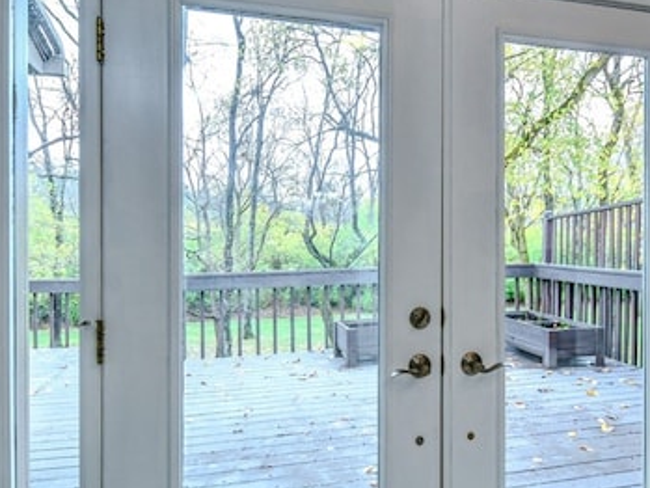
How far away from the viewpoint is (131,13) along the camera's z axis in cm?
145

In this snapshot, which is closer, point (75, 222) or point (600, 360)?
point (75, 222)

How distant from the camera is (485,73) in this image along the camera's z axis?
167cm

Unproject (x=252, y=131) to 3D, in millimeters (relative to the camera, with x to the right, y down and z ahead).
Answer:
(-197, -313, 1555)

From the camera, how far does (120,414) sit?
58.0 inches

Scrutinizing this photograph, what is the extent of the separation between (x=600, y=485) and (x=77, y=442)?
1.64 metres

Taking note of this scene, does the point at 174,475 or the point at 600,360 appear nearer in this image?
the point at 174,475

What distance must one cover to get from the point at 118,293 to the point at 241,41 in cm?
74

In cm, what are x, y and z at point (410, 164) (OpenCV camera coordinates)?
(26, -23, 162)

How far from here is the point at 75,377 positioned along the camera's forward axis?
1.54m

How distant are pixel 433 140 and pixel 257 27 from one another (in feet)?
1.94

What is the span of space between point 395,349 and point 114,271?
2.63ft

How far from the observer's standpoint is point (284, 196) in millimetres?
1582

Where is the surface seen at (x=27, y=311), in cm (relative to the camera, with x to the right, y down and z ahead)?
(-74, 17, 146)

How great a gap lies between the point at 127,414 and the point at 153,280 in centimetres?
35

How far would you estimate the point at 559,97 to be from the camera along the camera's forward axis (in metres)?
1.75

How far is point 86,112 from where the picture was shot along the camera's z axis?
1.44 m

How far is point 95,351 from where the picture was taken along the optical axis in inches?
57.4

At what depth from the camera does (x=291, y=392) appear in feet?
5.29

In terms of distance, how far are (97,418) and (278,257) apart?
0.61 metres
